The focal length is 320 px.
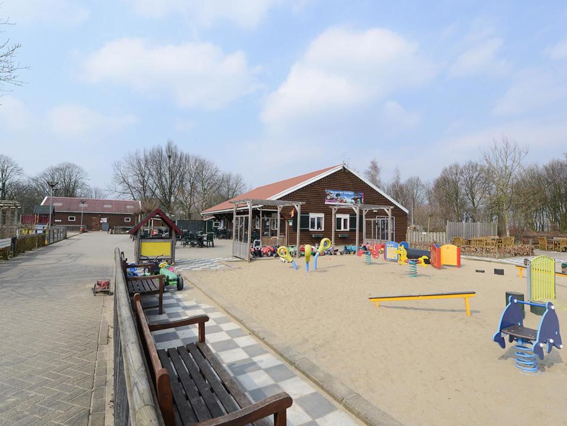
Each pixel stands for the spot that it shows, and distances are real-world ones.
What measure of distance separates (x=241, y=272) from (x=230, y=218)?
743 inches

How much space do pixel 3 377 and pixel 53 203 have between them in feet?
181

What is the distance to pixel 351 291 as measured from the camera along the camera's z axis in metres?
8.38

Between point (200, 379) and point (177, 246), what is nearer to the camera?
point (200, 379)

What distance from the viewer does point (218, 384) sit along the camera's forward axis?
2.73 meters

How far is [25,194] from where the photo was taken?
57146 mm

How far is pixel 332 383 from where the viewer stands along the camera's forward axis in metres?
3.50

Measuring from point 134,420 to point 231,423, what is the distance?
2.54ft

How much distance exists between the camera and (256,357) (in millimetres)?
4280

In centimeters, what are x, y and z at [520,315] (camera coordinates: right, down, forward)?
(340, 147, 461)

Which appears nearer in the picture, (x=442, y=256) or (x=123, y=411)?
(x=123, y=411)

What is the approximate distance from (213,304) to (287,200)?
14.6 meters

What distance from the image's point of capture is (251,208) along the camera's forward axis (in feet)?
46.5

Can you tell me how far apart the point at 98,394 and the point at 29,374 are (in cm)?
106

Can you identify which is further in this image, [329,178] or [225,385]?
[329,178]

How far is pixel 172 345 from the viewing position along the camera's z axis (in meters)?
4.60

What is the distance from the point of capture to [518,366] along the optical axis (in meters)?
4.12

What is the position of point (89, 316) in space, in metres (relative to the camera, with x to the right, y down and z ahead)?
(-3.60, 1.92, 5.80)

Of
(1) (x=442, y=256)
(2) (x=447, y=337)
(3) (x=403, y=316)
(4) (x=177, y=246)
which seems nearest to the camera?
(2) (x=447, y=337)

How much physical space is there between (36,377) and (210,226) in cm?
3154

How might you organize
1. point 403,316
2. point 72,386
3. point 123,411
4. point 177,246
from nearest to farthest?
point 123,411 < point 72,386 < point 403,316 < point 177,246

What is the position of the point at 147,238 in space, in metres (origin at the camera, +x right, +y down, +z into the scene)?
(-5.29, 0.99, 12.14)

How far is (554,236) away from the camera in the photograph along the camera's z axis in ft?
80.5
